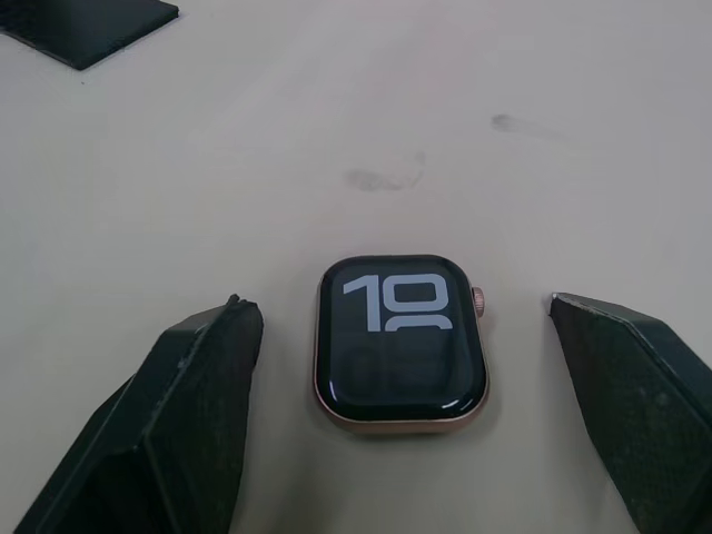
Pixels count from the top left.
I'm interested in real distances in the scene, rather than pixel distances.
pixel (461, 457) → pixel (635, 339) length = 3.7 centimetres.
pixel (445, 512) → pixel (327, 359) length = 3.4 centimetres.
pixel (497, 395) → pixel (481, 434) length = 0.9 centimetres.
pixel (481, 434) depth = 8.4 centimetres.
